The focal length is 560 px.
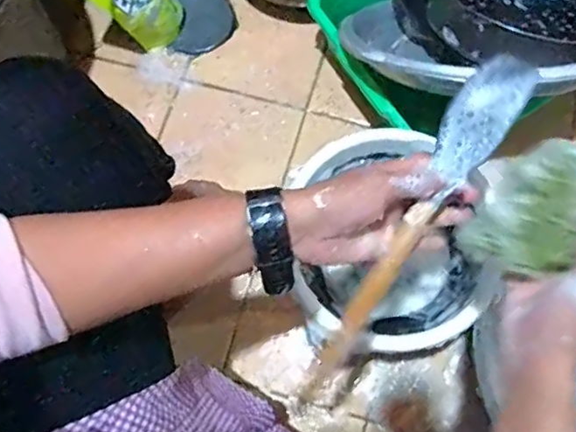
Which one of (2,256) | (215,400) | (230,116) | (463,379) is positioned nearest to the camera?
(2,256)

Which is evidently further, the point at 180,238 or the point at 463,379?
the point at 463,379

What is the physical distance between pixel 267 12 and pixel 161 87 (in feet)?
0.678

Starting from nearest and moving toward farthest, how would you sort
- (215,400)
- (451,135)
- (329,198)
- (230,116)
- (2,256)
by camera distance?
(2,256) < (329,198) < (451,135) < (215,400) < (230,116)

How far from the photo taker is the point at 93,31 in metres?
0.869

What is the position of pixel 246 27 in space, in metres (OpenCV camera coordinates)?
(-0.063, -0.296, 0.876)

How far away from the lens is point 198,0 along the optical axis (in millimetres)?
892

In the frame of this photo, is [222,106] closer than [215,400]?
No

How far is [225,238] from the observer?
36.8cm

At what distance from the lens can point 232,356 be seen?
2.509 feet

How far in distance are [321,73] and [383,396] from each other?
471mm

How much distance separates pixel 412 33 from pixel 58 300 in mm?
673

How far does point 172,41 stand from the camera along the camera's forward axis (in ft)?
2.879

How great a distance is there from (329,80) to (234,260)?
53.4 cm

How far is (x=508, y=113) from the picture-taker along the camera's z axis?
1.290 feet

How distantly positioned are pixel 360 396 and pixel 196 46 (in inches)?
22.31

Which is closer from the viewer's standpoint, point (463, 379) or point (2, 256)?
point (2, 256)

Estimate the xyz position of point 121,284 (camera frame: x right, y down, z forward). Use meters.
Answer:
(-0.098, 0.040, 0.352)

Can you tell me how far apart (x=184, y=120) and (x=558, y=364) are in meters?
0.653

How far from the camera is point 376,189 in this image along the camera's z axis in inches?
14.84

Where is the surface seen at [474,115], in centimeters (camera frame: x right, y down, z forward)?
(13.9, -7.5, 40.2)

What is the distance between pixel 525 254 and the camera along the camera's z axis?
351 mm

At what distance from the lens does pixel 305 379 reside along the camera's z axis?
0.744 meters
